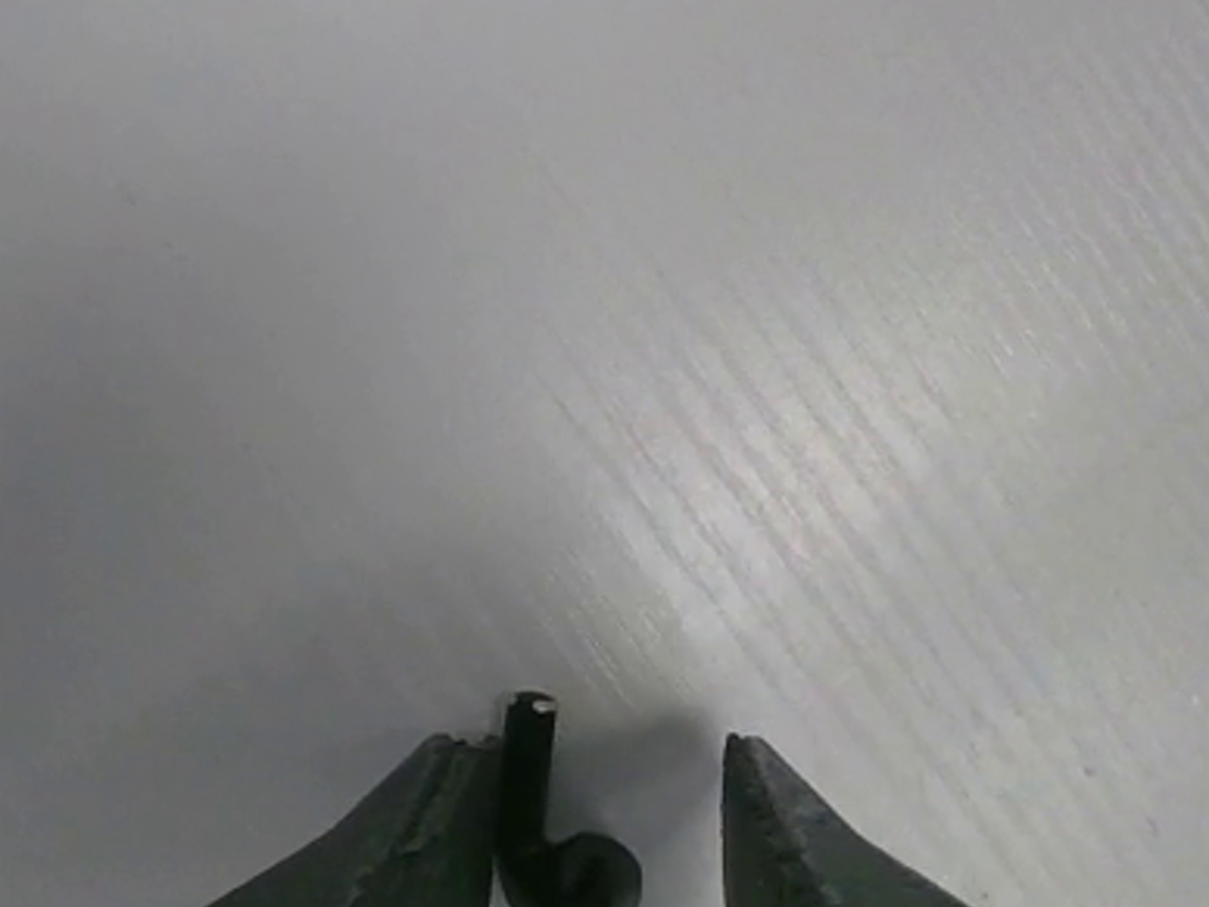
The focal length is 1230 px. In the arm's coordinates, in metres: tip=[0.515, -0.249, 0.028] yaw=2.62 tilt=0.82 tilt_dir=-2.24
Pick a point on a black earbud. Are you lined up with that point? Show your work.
Black earbud: pixel (578, 886)
Going straight down, the gripper lands at: (601, 762)
Error right in the picture ≈ -0.004 m
Error up in the picture ≈ -0.015 m
Picture right, in the arm's axes = (cos(yaw), sin(yaw)) = (cos(2.62), sin(2.62)) = (-0.867, 0.498)
Picture up, in the arm's axes = (-sin(yaw), cos(yaw)) = (-0.498, -0.867)
Move = error right × picture right + error up × picture up = -0.004 × (-0.867, 0.498) + (-0.015) × (-0.498, -0.867) = (0.011, 0.011) m
Target = tip + move = (0.515, -0.249) + (0.011, 0.011) = (0.526, -0.238) m
Length of the move = √(0.011² + 0.011²) = 0.016 m
Lined up (within 0.02 m)? 0.016 < 0.02, so yes
